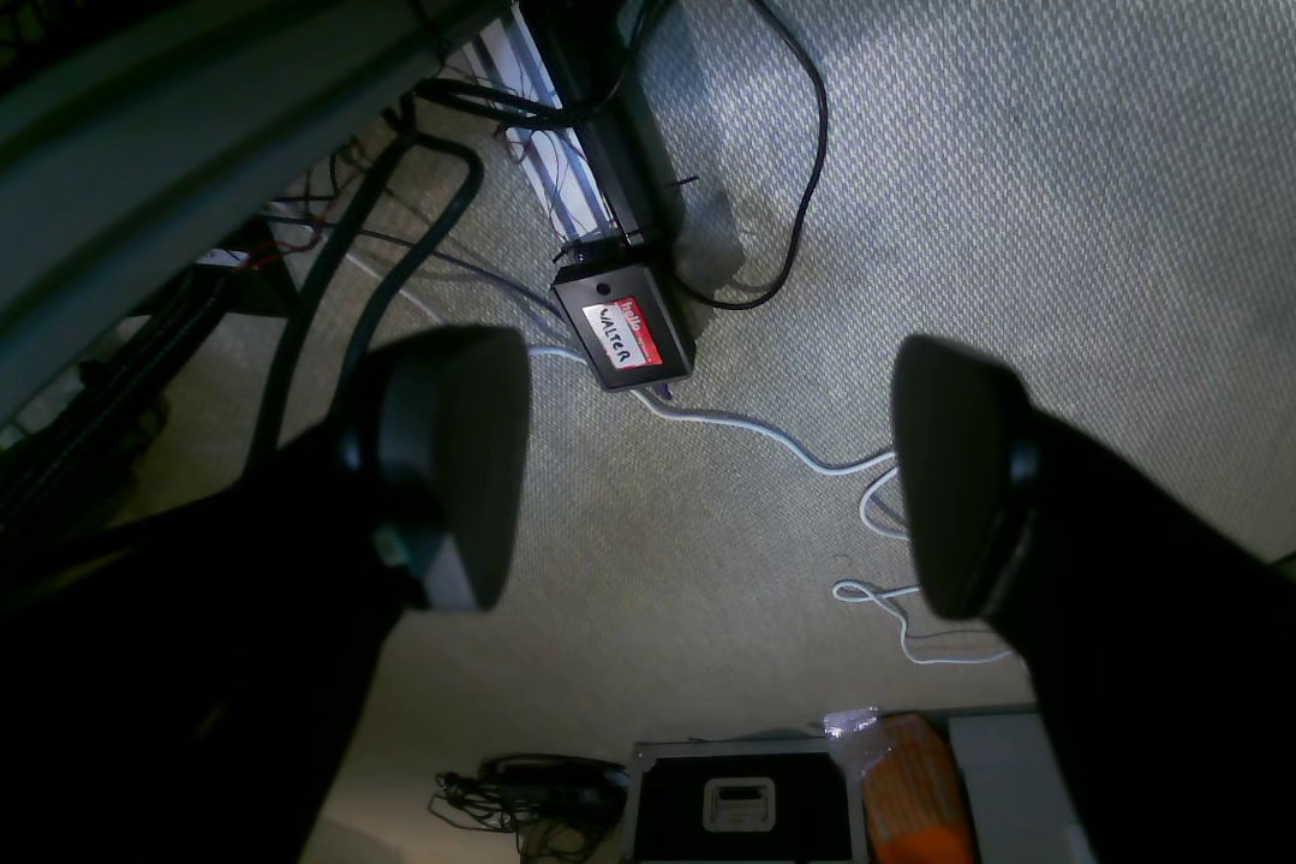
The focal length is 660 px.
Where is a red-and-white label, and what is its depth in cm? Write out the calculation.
Position in the image: (614, 319)
Edge pixels: (608, 303), (636, 367)
Size in pixels = √((636 − 608)² + (367 − 303)²) = 70 px
Real size ≈ 6.8 cm
Distance = focal length × real size / size in pixels = 660 × 6.8 / 70 = 64.1 cm
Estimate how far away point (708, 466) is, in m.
0.87
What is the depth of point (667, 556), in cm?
102.6
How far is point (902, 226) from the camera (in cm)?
62.0
